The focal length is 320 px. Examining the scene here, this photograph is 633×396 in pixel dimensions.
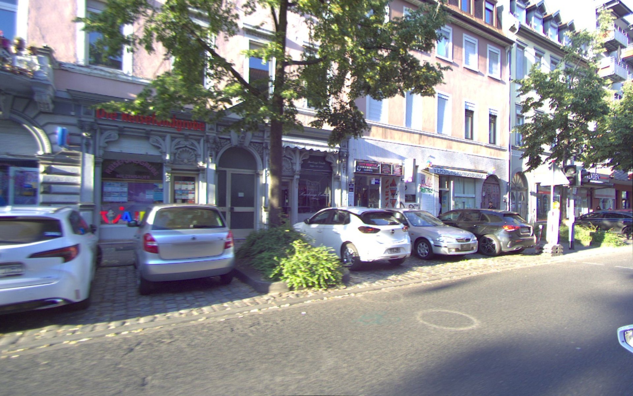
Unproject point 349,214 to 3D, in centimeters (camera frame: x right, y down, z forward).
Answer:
(75, 31, 787)

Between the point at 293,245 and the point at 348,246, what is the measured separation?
5.30 ft

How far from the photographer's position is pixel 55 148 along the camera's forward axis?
30.9 ft

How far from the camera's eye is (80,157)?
973 centimetres

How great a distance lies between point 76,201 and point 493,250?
12651mm

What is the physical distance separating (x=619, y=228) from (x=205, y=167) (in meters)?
20.8

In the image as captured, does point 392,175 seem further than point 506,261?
Yes

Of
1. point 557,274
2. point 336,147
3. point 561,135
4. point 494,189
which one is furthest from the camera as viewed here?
point 494,189

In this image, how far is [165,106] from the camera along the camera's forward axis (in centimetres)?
624

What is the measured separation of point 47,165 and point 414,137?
15.2 m

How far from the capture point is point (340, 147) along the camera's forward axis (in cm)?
1459

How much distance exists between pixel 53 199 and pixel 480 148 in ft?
68.6

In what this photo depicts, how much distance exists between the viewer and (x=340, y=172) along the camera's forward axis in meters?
14.6

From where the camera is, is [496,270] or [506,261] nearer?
[496,270]

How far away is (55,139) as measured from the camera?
9358 mm

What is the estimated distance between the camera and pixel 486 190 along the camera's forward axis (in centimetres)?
2084

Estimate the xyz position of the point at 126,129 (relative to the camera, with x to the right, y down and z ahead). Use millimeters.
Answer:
(-6183, -2193, 10426)

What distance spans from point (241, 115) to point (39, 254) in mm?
4295

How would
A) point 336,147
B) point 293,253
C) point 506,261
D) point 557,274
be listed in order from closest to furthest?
point 293,253 < point 557,274 < point 506,261 < point 336,147

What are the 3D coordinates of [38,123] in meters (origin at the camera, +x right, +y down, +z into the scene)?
(-7.98, -2.10, 9.24)

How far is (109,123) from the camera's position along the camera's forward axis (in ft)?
33.2

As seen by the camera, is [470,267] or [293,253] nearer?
[293,253]

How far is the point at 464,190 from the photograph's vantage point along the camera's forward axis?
19.4 metres
